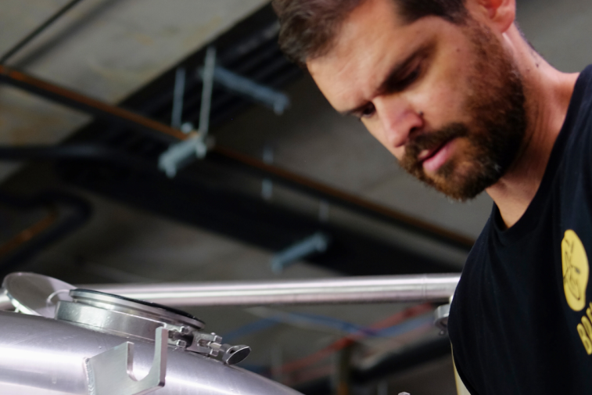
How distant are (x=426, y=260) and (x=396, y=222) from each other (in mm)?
414

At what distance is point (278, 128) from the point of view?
3.73 m

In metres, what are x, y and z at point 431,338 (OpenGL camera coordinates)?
(0.69, -0.72, -5.07)

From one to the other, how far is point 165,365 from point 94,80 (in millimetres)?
2683

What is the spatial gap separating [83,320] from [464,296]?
43 centimetres

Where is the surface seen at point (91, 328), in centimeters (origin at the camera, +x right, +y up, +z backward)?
(-23, -15, -110)

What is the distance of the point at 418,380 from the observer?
5859 mm

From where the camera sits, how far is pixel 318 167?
3906 millimetres

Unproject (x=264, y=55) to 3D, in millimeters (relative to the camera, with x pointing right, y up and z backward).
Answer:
(-100, 450, -3160)

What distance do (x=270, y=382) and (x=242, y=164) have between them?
2.49 metres

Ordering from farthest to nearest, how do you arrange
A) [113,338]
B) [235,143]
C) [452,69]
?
[235,143]
[113,338]
[452,69]

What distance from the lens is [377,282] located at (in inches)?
52.4

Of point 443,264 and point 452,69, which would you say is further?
point 443,264

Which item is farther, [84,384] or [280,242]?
[280,242]

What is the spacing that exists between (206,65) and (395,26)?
95.7 inches

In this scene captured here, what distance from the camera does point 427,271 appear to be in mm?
4380

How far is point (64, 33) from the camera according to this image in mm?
3159

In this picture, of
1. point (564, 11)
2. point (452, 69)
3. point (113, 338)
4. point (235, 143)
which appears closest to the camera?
point (452, 69)

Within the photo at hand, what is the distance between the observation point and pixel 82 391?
3.03 ft

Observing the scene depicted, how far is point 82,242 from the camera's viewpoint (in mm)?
4553

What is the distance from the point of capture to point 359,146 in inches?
147

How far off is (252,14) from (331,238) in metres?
1.31

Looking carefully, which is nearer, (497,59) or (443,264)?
(497,59)
